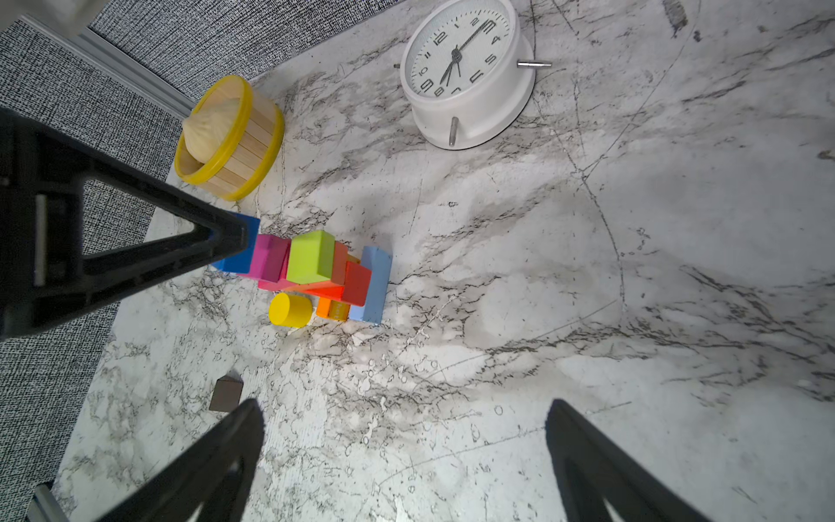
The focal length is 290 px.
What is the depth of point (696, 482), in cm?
14.6
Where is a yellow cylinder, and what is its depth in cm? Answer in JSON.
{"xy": [291, 309], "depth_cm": 28.3}
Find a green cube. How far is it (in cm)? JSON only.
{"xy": [311, 247], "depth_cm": 20.1}
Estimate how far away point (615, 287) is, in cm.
18.5
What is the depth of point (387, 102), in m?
0.340
